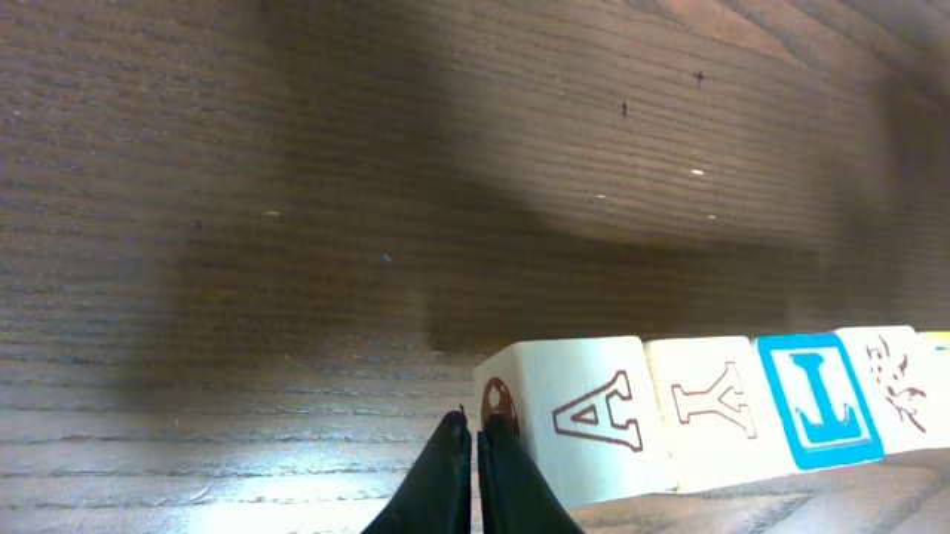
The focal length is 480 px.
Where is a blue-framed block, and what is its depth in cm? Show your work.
Location: (833, 436)
Opposite edges: (799, 336), (841, 464)
Span in the image = sqrt((841 - 799)^2 + (464 - 336)^2) = 135 px
True span ≈ 3.0 cm
Depth = focal length * true span / span in the image = 480 * 3.0 / 135 = 10.7 cm
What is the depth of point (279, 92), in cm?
12.4
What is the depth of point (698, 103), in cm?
17.9
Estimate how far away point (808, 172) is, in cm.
20.3
